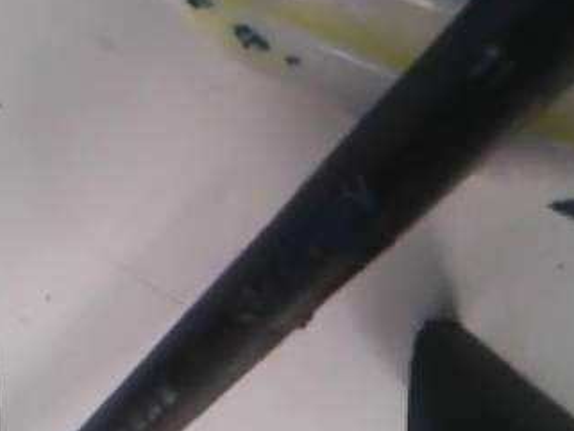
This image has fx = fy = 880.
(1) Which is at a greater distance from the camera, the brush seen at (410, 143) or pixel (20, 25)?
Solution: Pixel (20, 25).
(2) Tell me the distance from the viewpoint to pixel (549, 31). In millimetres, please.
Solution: Approx. 83 mm.
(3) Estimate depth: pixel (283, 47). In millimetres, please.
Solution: Approx. 105 mm.
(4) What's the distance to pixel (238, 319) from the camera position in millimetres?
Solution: Approx. 106 mm.
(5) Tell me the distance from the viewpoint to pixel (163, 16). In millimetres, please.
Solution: Approx. 125 mm.
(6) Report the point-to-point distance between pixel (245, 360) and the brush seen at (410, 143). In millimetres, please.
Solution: Approx. 36 mm.
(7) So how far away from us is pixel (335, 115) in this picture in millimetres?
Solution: Approx. 121 mm.
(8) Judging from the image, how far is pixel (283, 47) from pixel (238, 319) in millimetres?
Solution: Approx. 33 mm.
